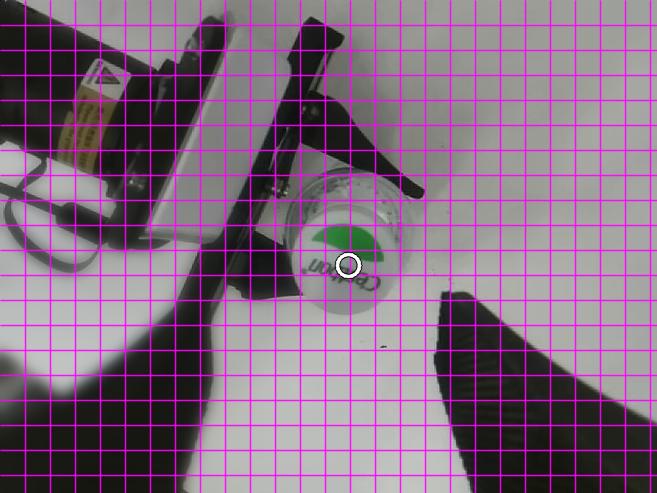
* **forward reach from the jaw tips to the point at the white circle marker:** 3 cm.
